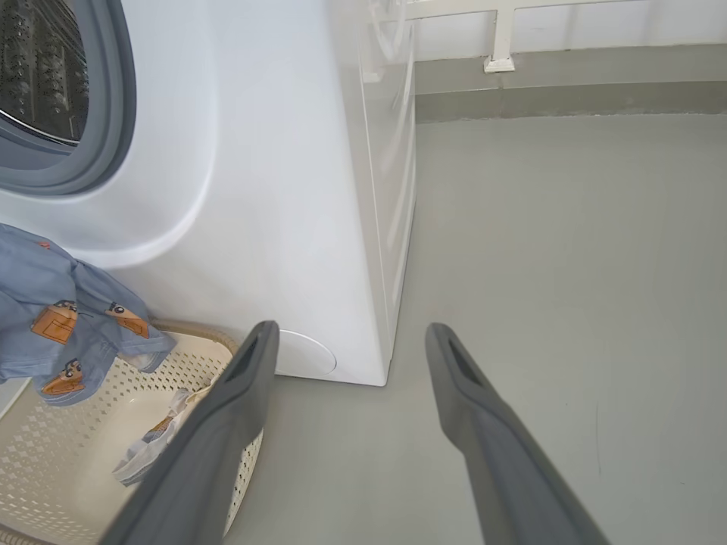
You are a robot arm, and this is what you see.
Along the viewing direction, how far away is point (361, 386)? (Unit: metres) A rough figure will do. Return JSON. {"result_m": 0.47}
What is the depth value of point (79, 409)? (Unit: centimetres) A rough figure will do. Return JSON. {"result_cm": 46}
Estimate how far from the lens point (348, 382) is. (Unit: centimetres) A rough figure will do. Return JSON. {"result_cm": 47}
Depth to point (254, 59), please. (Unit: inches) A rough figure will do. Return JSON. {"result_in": 8}
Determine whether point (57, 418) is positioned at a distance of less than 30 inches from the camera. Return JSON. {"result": true}
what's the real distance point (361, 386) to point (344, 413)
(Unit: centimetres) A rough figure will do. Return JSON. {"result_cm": 4}
